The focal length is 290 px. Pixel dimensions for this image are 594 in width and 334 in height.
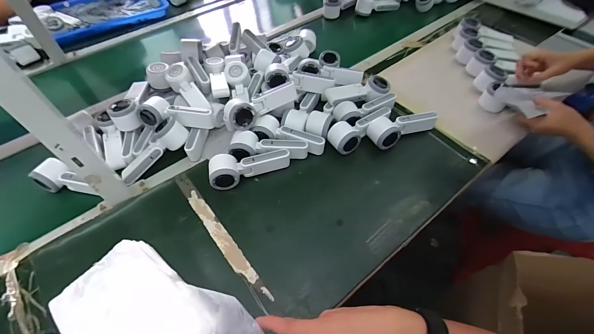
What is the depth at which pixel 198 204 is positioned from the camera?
0.576 meters

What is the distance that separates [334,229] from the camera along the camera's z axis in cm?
54.2

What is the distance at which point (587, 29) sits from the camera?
2.941ft

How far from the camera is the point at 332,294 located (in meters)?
0.463

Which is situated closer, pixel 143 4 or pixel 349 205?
pixel 349 205

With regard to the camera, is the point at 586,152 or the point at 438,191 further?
the point at 586,152

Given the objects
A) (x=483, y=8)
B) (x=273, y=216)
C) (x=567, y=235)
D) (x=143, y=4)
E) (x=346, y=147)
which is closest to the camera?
(x=273, y=216)

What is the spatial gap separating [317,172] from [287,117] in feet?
0.474

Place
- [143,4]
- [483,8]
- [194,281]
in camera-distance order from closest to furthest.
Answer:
[194,281] → [483,8] → [143,4]

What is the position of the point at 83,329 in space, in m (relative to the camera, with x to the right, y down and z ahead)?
(-0.300, 0.229, 0.404)

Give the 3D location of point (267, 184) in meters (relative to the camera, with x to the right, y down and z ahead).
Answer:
(-0.061, 0.036, 0.602)

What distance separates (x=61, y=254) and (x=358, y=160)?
600mm

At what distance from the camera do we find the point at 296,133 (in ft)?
2.055

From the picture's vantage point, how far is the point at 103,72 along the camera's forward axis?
1150 millimetres

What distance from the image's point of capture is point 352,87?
0.684 metres

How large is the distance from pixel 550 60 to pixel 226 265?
84.3cm

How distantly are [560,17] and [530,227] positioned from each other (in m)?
0.626

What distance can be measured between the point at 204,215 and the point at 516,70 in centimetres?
79.7

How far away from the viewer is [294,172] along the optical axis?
2.035 ft

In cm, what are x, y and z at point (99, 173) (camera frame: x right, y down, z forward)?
(-34.7, 1.2, 50.7)

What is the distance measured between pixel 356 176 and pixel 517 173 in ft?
1.486

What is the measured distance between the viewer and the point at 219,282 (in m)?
0.487

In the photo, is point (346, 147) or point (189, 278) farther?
point (346, 147)
